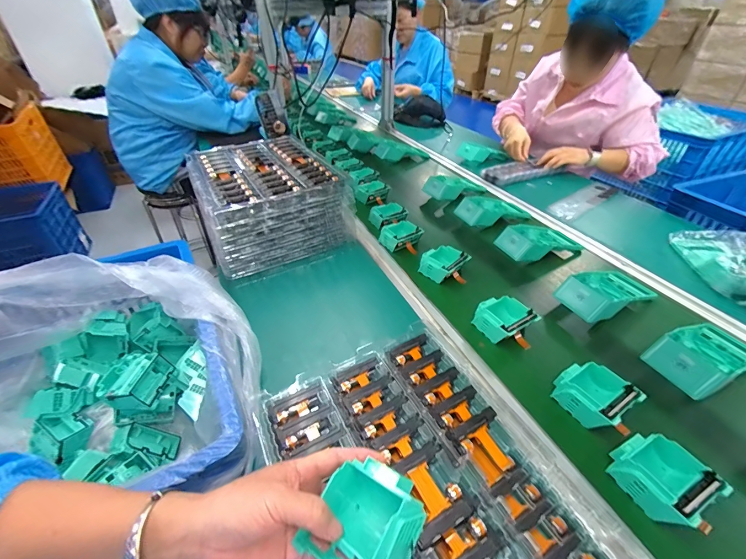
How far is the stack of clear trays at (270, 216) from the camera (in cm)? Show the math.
Edges: (204, 223), (346, 178)
True size ~ 34.2 cm
Apparent size = sqrt((346 - 204)**2 + (223 - 178)**2) = 149 px
Focal length ~ 340 px
Depth = focal length * true size / apparent size = 340 * 34.2 / 149 = 78.0 cm
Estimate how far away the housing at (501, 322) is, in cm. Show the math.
Edges: (471, 322), (529, 343)
True size ~ 9.9 cm
Apparent size = sqrt((529 - 471)**2 + (343 - 322)**2) = 62 px
Depth = focal length * true size / apparent size = 340 * 9.9 / 62 = 54.3 cm
